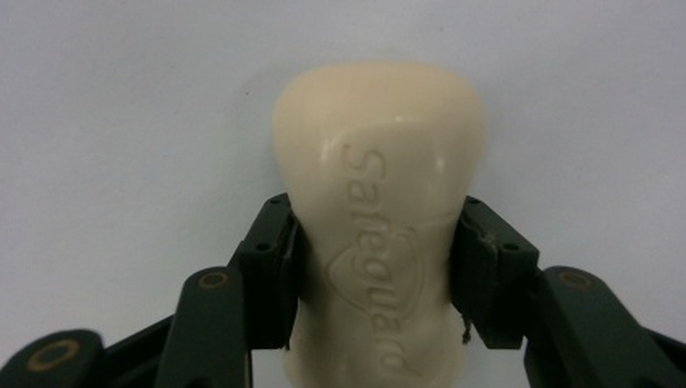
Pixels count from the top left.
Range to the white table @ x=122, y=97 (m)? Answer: Estimated at 0.099 m.
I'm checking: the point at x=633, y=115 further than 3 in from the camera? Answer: yes
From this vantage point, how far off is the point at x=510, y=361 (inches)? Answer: Estimated at 4.2 in.
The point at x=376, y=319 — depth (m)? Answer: 0.081 m, roughly.
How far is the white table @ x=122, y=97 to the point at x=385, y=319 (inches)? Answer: That's roughly 3.7 in.
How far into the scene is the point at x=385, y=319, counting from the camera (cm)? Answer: Depth: 8.1 cm.
